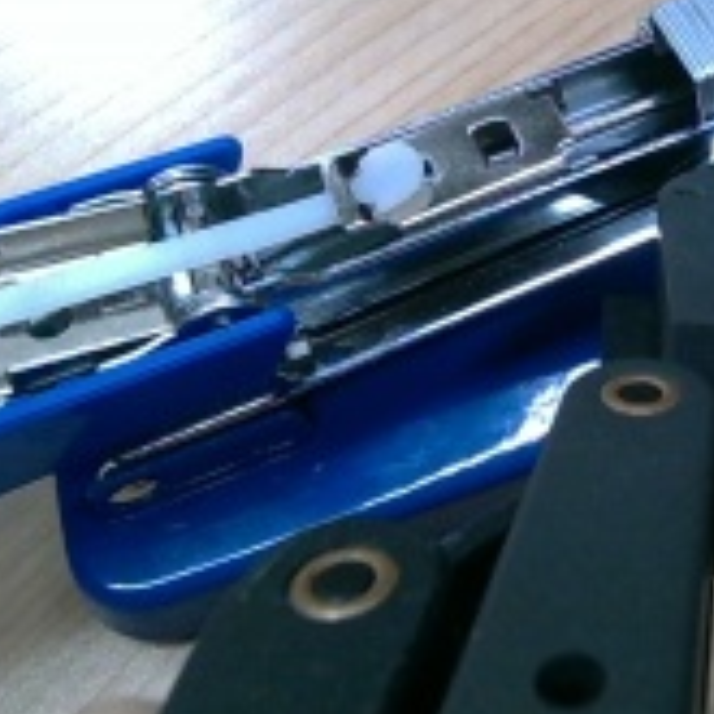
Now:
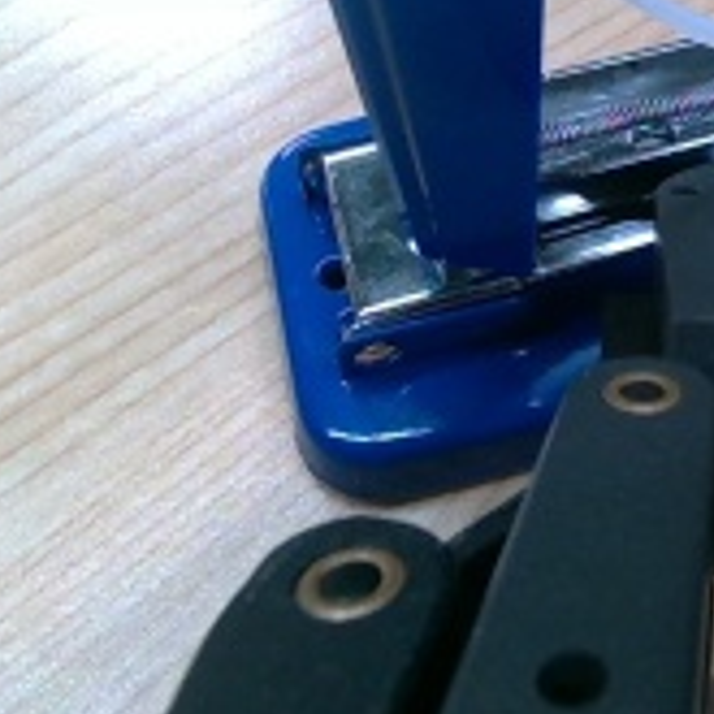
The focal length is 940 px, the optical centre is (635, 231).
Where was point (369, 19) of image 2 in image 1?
moved
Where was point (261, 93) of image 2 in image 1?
hidden
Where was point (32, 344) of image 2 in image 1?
out of view
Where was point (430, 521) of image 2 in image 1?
hidden
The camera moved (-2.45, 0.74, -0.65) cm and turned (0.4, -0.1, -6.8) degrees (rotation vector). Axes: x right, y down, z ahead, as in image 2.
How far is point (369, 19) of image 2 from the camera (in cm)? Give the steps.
Same point in image 1: it moved, so can't triangulate
Depth ≈ 7.0 cm
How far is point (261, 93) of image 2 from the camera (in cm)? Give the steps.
Same point in image 1: hidden, so can't triangulate
Depth ≈ 13.7 cm
